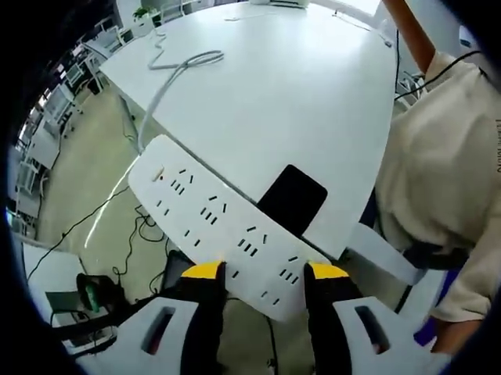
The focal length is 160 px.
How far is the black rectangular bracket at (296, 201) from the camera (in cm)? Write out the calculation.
True span ≈ 5.1 cm
Edges: (272, 184), (315, 215)
Apparent span = √((315 − 272)² + (215 − 184)²) = 53 px
Depth = focal length × true span / apparent span = 160 × 5.1 / 53 = 15.4 cm
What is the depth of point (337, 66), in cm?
24.7
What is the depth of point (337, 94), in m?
0.21
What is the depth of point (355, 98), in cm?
21.3
